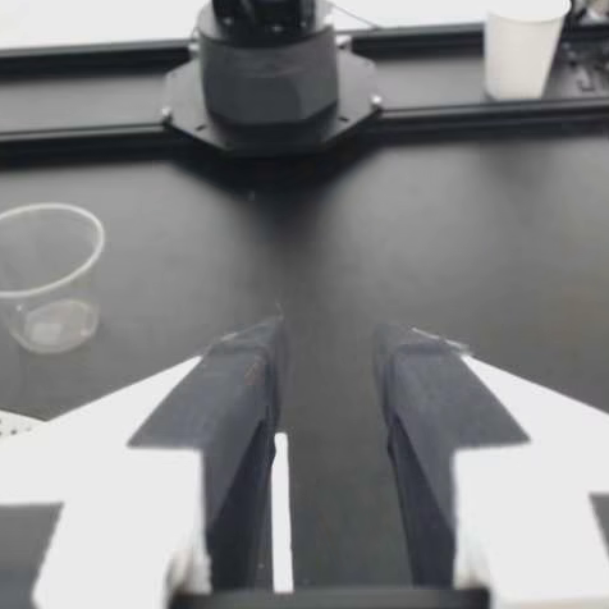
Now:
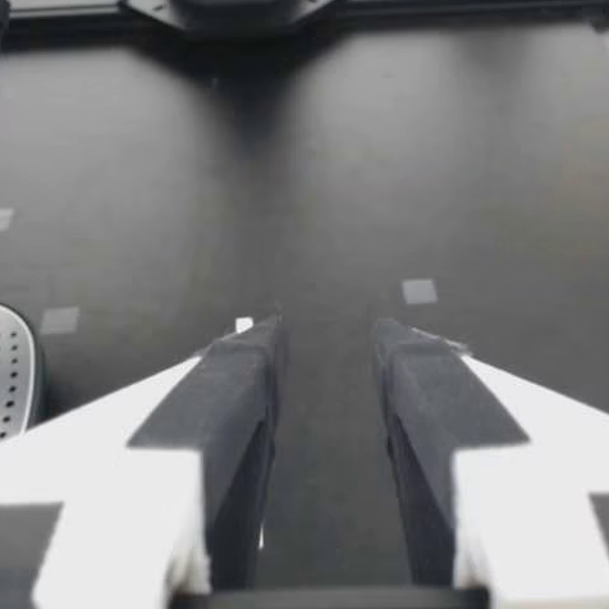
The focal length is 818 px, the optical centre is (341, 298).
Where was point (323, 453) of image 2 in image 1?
[356, 567]
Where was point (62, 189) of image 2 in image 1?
[109, 302]
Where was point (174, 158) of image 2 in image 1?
[214, 271]
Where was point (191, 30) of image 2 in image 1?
[230, 149]
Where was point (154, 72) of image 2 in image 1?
[195, 186]
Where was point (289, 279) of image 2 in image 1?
[323, 391]
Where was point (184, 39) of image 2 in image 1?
[224, 156]
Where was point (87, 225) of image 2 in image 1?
[132, 338]
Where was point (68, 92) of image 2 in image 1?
[115, 207]
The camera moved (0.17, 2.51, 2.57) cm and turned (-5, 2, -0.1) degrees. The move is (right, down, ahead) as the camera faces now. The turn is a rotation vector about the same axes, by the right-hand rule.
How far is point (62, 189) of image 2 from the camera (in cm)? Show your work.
Same point in image 1: (109, 302)
Lens distortion: small
With the camera's turn undone = (109, 302) rotated by (5, -2, 0.1) degrees = (77, 230)
Shift in y = 230 - 189 = 41 px
Pixels from centre = 230 - 298 = -68 px
Depth = (focal length · move down - pixels from centre · move ahead) / shift = (818 · 2.51 - (-68) · 2.57) / 41 = (2053.18 - (-174.76)) / 41 = 2227.94 / 41 = 54.3 cm
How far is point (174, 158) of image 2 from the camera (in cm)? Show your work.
Same point in image 1: (214, 271)
Lens distortion: small
With the camera's turn undone = (214, 271) rotated by (5, -2, 0.1) degrees = (184, 199)
Shift in y = 199 - 158 = 41 px
Pixels from centre = 199 - 298 = -99 px
Depth = (focal length · move down - pixels from centre · move ahead) / shift = (818 · 2.51 - (-99) · 2.57) / 41 = (2053.18 - (-254.43)) / 41 = 2307.61 / 41 = 56.3 cm
